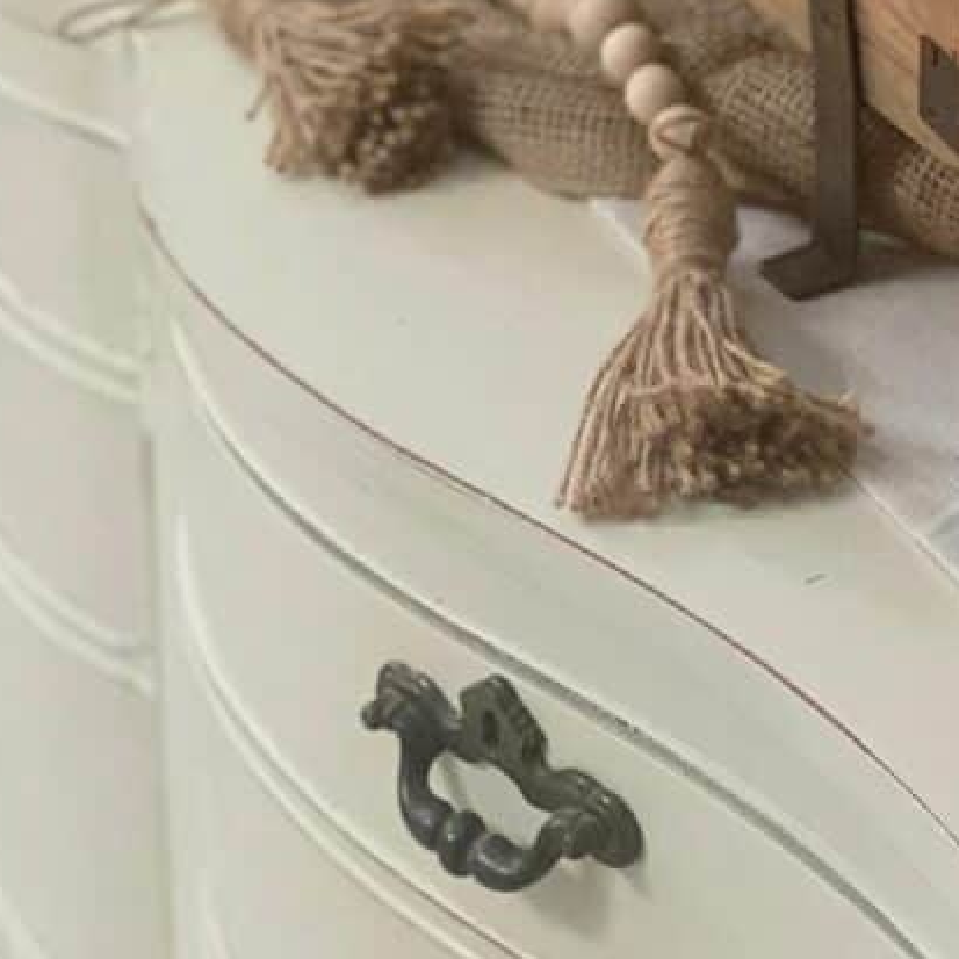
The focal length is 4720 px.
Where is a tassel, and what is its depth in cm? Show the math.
Pixel: (697, 368)
Edge pixels: (676, 110), (707, 495)
Span in the image = √((707 - 676)² + (495 - 110)²) = 386 px
Real span ≈ 9.5 cm
Depth = focal length × real span / span in the image = 4720 × 9.5 / 386 = 116.2 cm
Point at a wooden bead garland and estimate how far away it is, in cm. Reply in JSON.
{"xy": [407, 128], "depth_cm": 128.1}
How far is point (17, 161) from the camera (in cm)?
145.2
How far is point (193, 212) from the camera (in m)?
1.282
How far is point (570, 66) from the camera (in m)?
1.297
